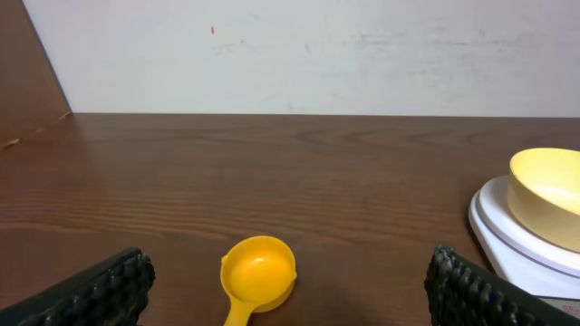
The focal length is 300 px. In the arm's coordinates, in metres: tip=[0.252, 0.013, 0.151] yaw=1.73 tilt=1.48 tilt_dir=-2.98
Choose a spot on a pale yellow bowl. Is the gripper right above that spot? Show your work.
Pale yellow bowl: at (545, 167)
Spot straight below the gripper: below the picture
Offset right in the picture ≈ 0.263 m
Offset up in the picture ≈ 0.197 m
Picture right, in the arm's axes = (cos(yaw), sin(yaw)) = (cos(1.73), sin(1.73)) = (-0.159, 0.987)
Picture up, in the arm's axes = (-sin(yaw), cos(yaw)) = (-0.987, -0.159)
Move = offset right × picture right + offset up × picture up = 0.263 × (-0.159, 0.987) + 0.197 × (-0.987, -0.159) = (-0.236, 0.228) m
Goal = tip + move = (0.252, 0.013) + (-0.236, 0.228) = (0.016, 0.241) m
Distance to move = √((-0.236)² + 0.228²) = 0.328 m
Lined up (within 0.02 m)? 0.328 ≥ 0.02, so no
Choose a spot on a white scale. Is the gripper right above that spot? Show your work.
White scale: at (538, 266)
Spot straight below the gripper: below the picture
Offset right in the picture ≈ 0.211 m
Offset up in the picture ≈ 0.107 m
Picture right, in the arm's axes = (cos(yaw), sin(yaw)) = (cos(1.73), sin(1.73)) = (-0.159, 0.987)
Picture up, in the arm's axes = (-sin(yaw), cos(yaw)) = (-0.987, -0.159)
Move = offset right × picture right + offset up × picture up = 0.211 × (-0.159, 0.987) + 0.107 × (-0.987, -0.159) = (-0.139, 0.191) m
Goal = tip + move = (0.252, 0.013) + (-0.139, 0.191) = (0.113, 0.204) m
Distance to move = √((-0.139)² + 0.191²) = 0.236 m
Lined up (within 0.02 m)? 0.236 ≥ 0.02, so no
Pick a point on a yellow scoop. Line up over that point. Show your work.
Yellow scoop: at (258, 263)
Spot straight below the gripper: below the picture
Offset right in the picture ≈ -0.035 m
Offset up in the picture ≈ 0.126 m
Picture right, in the arm's axes = (cos(yaw), sin(yaw)) = (cos(1.73), sin(1.73)) = (-0.159, 0.987)
Picture up, in the arm's axes = (-sin(yaw), cos(yaw)) = (-0.987, -0.159)
Move = offset right × picture right + offset up × picture up = -0.035 × (-0.159, 0.987) + 0.126 × (-0.987, -0.159) = (-0.119, -0.055) m
Goal = tip + move = (0.252, 0.013) + (-0.119, -0.055) = (0.133, -0.042) m
Distance to move = √((-0.119)² + (-0.055)²) = 0.131 m
Lined up to begin with (within 0.02 m)? 0.131 ≥ 0.02, so no
